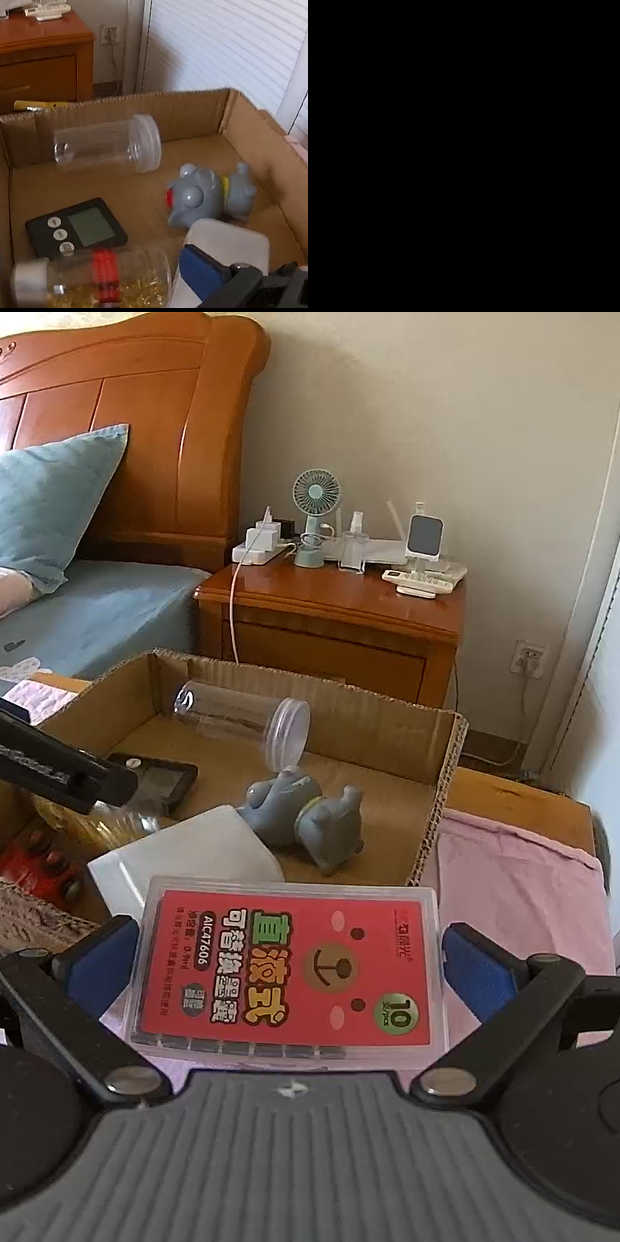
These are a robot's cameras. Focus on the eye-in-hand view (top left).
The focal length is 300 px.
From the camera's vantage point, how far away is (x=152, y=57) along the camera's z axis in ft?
3.957

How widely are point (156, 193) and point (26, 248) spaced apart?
0.124 metres

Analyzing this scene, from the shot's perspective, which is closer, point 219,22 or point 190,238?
point 190,238

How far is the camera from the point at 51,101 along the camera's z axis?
82.9 centimetres

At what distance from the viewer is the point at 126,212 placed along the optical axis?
0.256 m

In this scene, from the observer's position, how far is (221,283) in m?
0.101

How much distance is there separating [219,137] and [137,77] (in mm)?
1072

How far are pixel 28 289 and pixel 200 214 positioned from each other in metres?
0.139

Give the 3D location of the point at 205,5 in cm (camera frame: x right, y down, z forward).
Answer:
(17.1, -44.0, 83.1)

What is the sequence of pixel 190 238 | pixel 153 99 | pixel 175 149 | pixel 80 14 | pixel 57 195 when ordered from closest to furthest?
1. pixel 190 238
2. pixel 57 195
3. pixel 153 99
4. pixel 175 149
5. pixel 80 14

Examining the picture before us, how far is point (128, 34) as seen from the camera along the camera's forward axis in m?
1.215

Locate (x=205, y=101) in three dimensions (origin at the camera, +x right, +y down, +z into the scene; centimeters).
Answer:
(5.6, -5.6, 31.9)

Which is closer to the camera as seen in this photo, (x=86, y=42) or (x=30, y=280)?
(x=30, y=280)

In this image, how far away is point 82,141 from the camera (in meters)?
0.253

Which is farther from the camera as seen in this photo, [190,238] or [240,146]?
[240,146]

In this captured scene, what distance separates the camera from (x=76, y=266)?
0.536 ft

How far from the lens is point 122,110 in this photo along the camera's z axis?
0.921ft

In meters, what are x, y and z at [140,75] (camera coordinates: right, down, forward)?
(-0.054, -0.351, 1.339)

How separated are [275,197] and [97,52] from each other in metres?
1.109

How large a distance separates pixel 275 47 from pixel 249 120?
1.454 ft

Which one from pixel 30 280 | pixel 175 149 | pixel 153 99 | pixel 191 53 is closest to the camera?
pixel 30 280

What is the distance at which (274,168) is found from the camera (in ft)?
0.917

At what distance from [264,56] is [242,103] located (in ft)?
1.485
